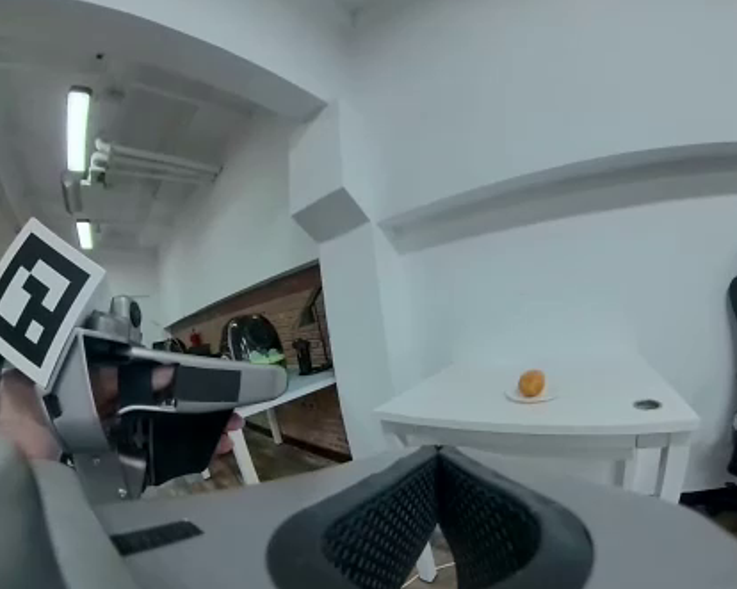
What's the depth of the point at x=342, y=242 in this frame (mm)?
about 1432 mm
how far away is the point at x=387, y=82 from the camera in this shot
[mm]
about 1282 mm
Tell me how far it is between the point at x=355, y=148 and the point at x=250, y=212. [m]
about 1.355 m
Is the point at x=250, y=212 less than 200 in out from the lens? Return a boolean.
true
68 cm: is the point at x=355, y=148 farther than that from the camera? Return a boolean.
true
